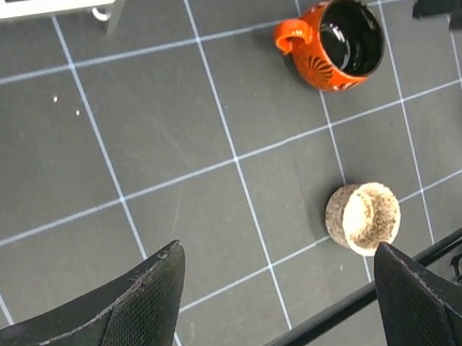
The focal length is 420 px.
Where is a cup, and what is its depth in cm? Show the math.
Location: (335, 41)
Opposite edges: (295, 66), (378, 23)
Size in pixels = sqrt((378 - 295)^2 + (66 - 23)^2) = 93 px
Physical size: about 8.7 cm
Depth = focal length * physical size / size in pixels = 420 * 8.7 / 93 = 39.3 cm
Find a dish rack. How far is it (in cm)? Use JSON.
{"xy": [104, 3], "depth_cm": 26.4}
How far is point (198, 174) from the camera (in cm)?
37.0
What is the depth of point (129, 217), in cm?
34.4
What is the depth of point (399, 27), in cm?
47.1
